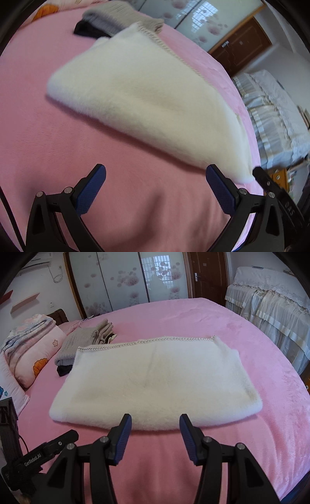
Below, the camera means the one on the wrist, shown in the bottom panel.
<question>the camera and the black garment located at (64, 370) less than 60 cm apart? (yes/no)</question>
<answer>Yes</answer>
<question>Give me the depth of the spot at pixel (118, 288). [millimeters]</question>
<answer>1494 mm</answer>
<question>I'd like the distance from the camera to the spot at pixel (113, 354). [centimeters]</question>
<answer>35.4 cm</answer>
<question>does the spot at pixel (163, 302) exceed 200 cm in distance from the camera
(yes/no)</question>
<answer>No</answer>
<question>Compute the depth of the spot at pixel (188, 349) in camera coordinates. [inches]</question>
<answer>12.7 in</answer>
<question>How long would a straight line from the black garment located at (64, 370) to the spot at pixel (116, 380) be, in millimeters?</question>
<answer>356 mm</answer>
